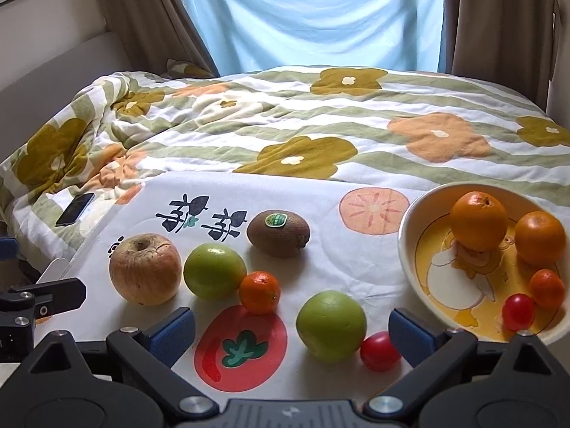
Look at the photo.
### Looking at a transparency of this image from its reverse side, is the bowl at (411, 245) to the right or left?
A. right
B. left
B

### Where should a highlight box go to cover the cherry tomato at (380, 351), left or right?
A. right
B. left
A

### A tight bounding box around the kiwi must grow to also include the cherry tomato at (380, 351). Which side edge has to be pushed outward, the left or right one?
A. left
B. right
B

